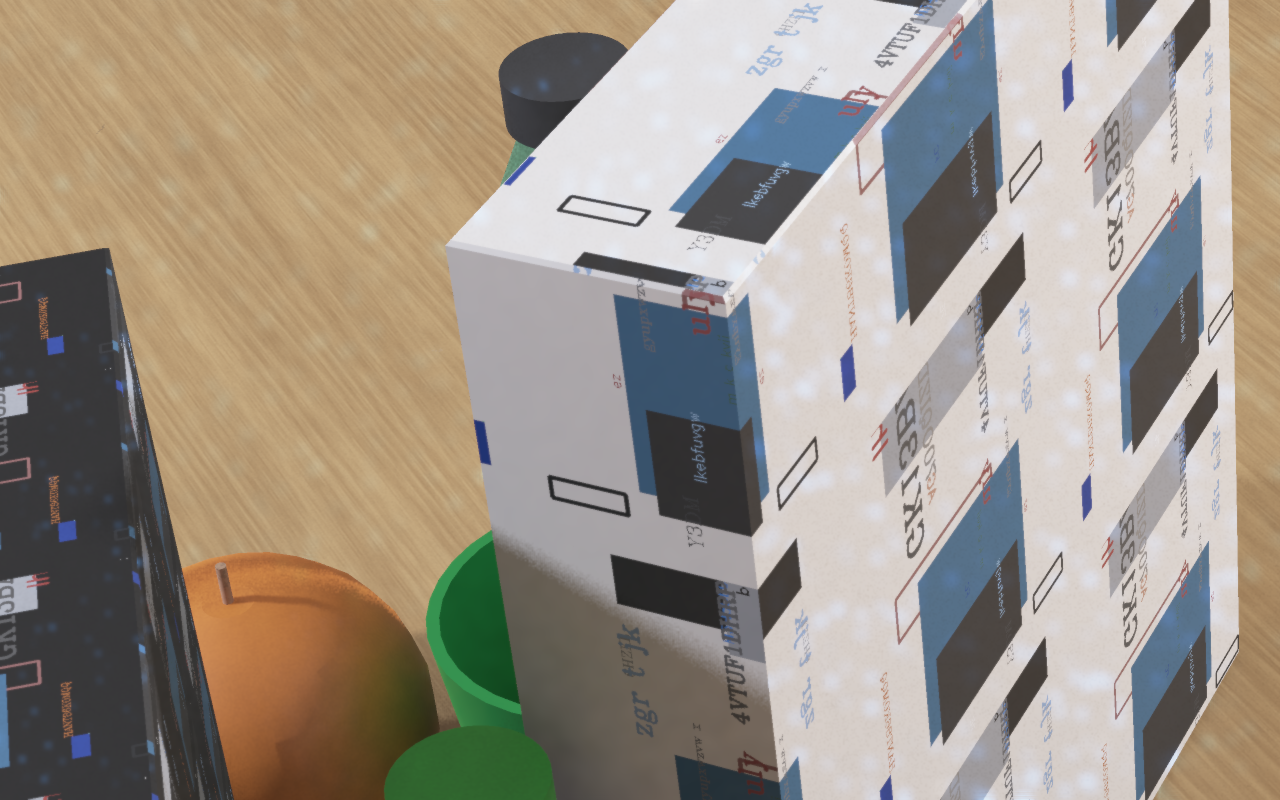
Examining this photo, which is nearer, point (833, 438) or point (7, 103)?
point (833, 438)

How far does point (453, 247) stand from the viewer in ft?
2.059

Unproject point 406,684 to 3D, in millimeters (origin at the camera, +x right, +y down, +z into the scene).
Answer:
(-53, 64, 847)

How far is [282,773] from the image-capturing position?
0.825m

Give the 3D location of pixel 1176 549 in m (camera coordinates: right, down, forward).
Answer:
(0.121, 0.034, 0.848)

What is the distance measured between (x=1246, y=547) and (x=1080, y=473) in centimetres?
17.6

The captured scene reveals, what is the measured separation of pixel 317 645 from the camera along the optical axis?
2.739 ft

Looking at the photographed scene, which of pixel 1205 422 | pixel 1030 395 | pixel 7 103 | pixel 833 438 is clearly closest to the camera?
pixel 833 438

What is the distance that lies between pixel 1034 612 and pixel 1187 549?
0.097 metres

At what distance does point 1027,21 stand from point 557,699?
6.06 inches

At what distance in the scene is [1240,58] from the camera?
1.132 meters

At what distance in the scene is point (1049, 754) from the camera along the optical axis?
2.613 feet

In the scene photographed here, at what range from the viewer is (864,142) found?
643 mm

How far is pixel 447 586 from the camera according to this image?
32.80 inches

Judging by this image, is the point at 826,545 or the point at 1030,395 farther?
the point at 1030,395

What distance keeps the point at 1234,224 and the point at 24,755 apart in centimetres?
55.7

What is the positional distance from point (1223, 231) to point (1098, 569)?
0.282 ft

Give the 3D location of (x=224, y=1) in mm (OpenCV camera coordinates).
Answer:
(-136, -131, 1227)

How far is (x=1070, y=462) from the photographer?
0.771 metres

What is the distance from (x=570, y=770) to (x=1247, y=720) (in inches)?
9.98

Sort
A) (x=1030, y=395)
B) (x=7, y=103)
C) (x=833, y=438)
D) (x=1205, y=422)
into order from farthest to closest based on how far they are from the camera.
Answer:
(x=7, y=103) > (x=1205, y=422) > (x=1030, y=395) > (x=833, y=438)

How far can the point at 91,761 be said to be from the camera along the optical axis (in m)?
0.577

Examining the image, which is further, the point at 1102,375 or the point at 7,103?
the point at 7,103
